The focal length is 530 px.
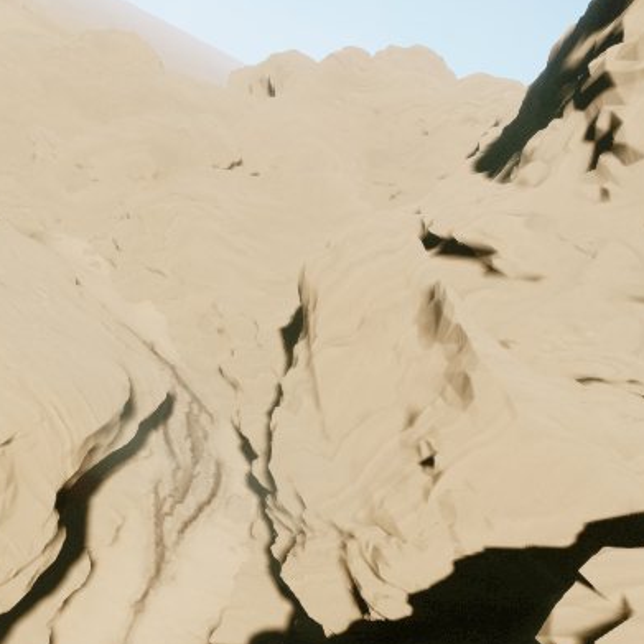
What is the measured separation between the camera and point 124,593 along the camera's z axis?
2452 centimetres

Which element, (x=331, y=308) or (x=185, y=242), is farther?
(x=185, y=242)

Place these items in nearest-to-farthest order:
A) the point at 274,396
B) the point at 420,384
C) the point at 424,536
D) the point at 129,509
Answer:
1. the point at 424,536
2. the point at 420,384
3. the point at 129,509
4. the point at 274,396

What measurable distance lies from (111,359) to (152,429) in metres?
7.81

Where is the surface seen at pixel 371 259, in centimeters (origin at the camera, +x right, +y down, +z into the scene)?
(215, -276, 2497)

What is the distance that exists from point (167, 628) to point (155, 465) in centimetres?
911

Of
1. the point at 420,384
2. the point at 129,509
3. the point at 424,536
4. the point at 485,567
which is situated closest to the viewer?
the point at 485,567

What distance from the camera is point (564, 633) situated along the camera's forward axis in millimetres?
10641

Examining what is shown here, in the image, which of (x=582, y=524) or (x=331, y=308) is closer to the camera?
(x=582, y=524)

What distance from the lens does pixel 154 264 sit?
41.9 meters

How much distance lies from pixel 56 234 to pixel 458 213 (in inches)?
1442

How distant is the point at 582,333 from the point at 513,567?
413 inches

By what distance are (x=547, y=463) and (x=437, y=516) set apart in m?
4.03

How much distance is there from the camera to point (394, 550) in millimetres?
18499

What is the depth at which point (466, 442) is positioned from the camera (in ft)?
59.3

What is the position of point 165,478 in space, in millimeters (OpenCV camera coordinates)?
(-9360, 9348, 29847)

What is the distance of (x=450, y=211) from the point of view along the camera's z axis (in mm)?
24417

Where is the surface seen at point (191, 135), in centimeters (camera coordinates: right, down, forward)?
(-1160, -1610, 4722)

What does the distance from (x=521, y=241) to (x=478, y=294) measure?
2.64 m

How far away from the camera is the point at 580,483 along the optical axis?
16.5 meters

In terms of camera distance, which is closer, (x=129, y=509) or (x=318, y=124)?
(x=129, y=509)

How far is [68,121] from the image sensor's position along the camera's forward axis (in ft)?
167

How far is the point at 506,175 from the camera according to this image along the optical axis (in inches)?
1040
